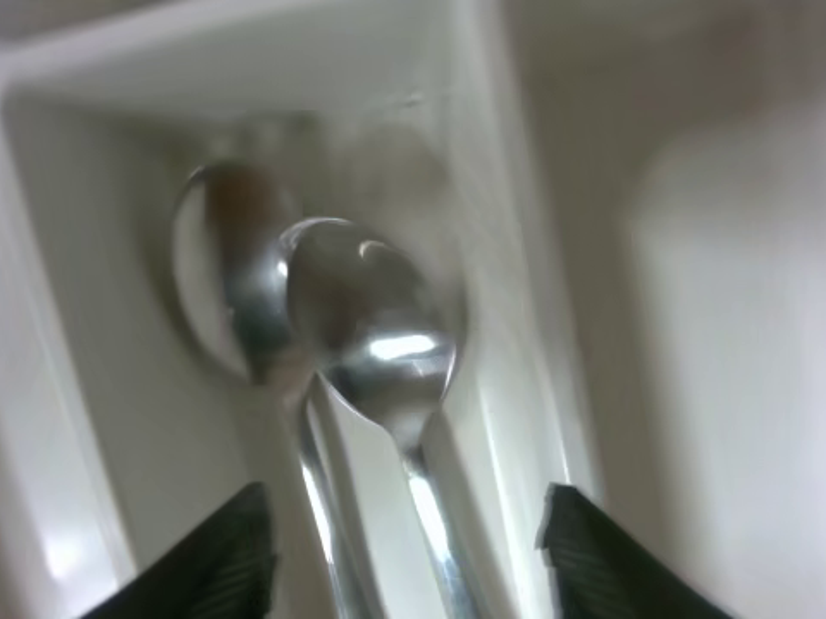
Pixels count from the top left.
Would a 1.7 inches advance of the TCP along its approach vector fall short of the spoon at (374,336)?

yes

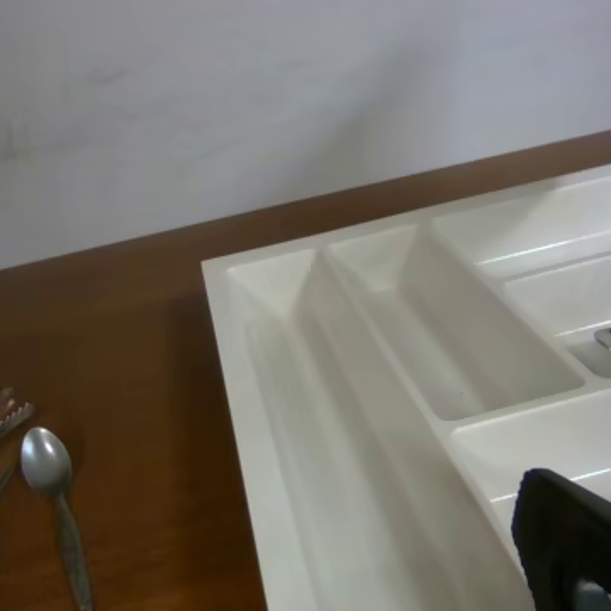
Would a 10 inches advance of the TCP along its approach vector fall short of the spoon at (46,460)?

no

